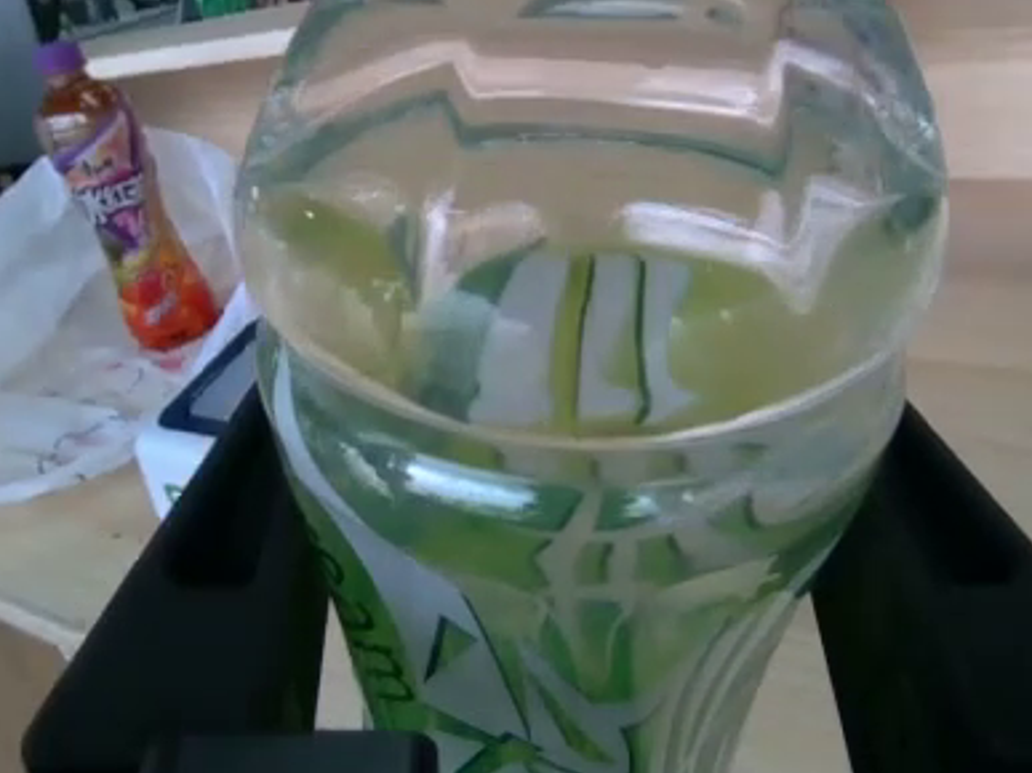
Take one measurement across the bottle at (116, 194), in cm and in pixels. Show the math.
Physical span ≈ 5.4 cm
Edge pixels: (84, 209), (157, 175)
Span in the image = √((157 - 84)² + (209 - 175)²) = 81 px
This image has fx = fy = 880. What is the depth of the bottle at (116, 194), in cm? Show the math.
Depth = focal length · physical span / span in the image = 880 · 5.4 / 81 = 58.7 cm
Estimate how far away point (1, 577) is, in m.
0.474
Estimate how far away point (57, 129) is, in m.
0.580
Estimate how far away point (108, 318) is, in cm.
71.6
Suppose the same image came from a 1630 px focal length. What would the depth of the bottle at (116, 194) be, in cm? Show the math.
Depth = focal length · physical span / span in the image = 1630 · 5.4 / 81 = 108.7 cm
